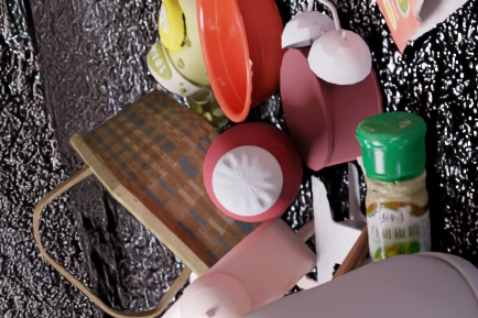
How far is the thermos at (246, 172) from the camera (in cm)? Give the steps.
Opposite edges: (252, 122), (252, 222)
True span parallel to the image plane ~ 7.3 cm
Span in pixels = 222 - 122 = 100 px
Focal length ~ 1010 px
Distance = focal length * true span / span in pixels = 1010 * 7.3 / 100 = 73.7 cm
